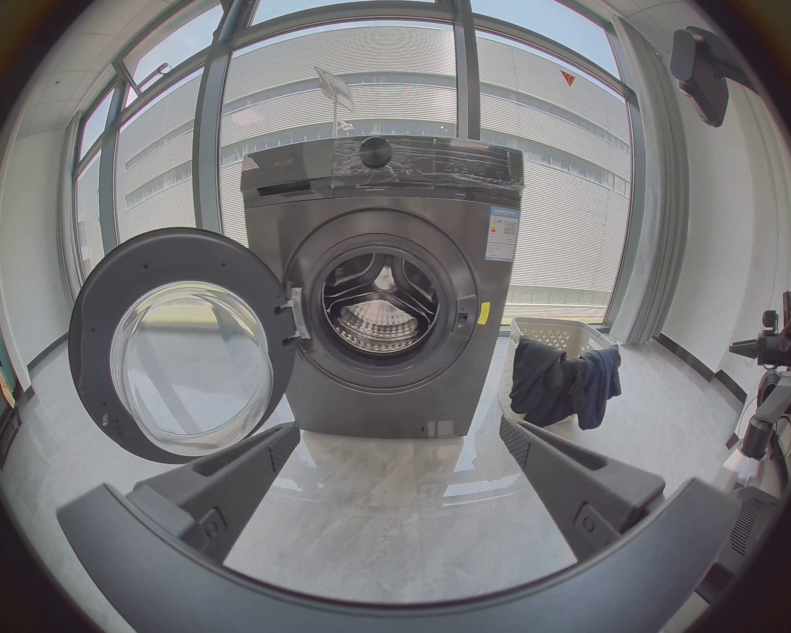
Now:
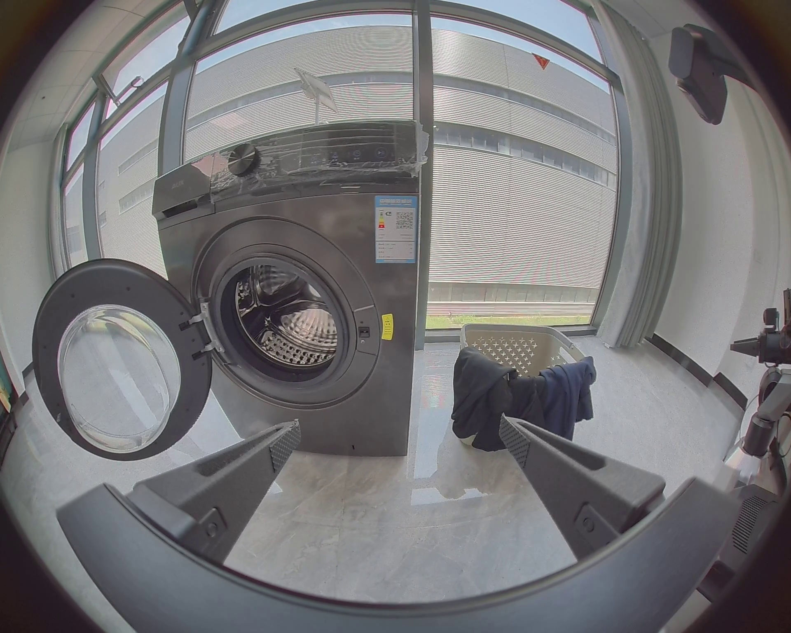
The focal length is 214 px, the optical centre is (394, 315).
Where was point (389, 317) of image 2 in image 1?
[487, 304]
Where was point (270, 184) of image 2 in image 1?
[403, 180]
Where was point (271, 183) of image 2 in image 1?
[405, 180]
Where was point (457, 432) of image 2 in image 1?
[516, 409]
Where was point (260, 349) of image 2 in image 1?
[341, 337]
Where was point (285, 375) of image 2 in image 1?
[368, 361]
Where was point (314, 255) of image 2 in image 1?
[433, 248]
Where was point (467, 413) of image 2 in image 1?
[527, 391]
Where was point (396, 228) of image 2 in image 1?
[503, 234]
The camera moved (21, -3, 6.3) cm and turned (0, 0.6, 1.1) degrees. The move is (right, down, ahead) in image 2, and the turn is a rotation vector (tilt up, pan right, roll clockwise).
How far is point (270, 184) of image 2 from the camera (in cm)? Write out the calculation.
In image 1: (403, 180)
Lens distortion: too large to triangulate
Depth ~ 28.7 cm
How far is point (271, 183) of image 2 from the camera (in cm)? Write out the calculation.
In image 1: (405, 180)
Lens distortion: too large to triangulate
Depth ~ 28.7 cm
